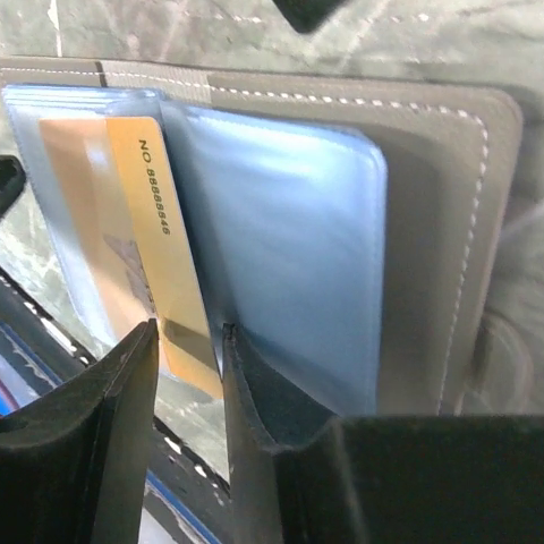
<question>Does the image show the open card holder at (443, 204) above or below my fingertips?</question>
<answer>Above</answer>
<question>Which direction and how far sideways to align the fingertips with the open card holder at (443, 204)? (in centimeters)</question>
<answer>Right: 4.7 cm</answer>
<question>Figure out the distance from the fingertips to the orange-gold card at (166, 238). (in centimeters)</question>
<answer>Approx. 3.2 cm</answer>
